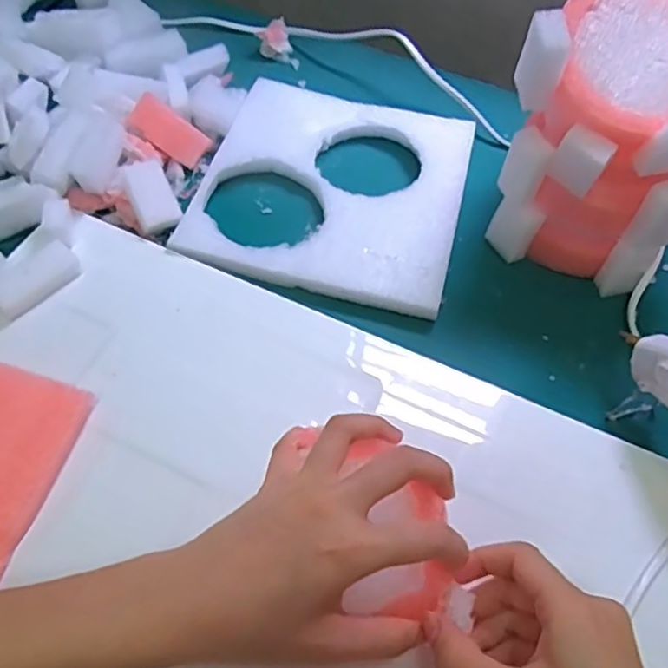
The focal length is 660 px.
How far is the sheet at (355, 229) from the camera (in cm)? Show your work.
Edges: (207, 171), (457, 226)
Physical size ≈ 17.9 cm
Apparent size = √((457 - 207)² + (226 - 171)²) = 256 px
Distance = focal length · physical size / apparent size = 660 · 17.9 / 256 = 46.1 cm
